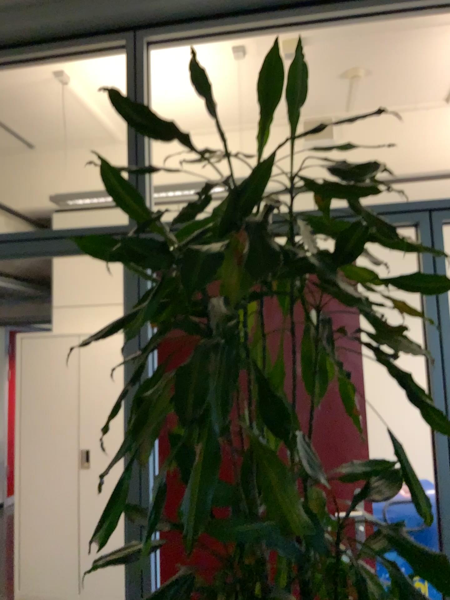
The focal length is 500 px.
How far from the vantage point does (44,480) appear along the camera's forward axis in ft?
11.9

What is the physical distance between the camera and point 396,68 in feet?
11.2

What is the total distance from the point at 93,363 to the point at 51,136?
194 centimetres

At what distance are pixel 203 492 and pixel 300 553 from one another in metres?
0.48

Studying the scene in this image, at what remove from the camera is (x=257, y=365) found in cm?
110

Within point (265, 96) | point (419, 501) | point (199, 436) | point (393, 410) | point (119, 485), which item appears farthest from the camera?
point (393, 410)

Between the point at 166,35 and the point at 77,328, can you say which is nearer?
the point at 166,35

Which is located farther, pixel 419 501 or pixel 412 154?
pixel 412 154

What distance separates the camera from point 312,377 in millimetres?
1369

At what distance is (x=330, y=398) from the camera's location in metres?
2.14

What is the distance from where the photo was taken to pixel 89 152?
4.24 m

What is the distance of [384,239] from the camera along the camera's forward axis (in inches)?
39.9

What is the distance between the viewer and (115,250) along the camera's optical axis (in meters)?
1.04

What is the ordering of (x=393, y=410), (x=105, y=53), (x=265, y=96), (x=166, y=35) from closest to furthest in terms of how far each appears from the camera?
1. (x=265, y=96)
2. (x=166, y=35)
3. (x=105, y=53)
4. (x=393, y=410)

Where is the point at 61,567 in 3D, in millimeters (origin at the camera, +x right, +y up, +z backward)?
(-1133, -1902, -3502)

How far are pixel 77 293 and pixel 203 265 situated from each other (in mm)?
3685

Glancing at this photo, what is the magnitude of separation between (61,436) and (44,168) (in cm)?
238

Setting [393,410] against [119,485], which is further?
[393,410]

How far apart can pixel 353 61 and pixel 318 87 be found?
312mm

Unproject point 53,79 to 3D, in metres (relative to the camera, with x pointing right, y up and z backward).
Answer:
(-1.16, 1.45, -3.43)

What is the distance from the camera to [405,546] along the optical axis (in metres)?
0.86

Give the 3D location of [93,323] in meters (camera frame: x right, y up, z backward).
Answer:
(-1.01, -0.23, -3.92)

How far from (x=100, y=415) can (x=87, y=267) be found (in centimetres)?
142
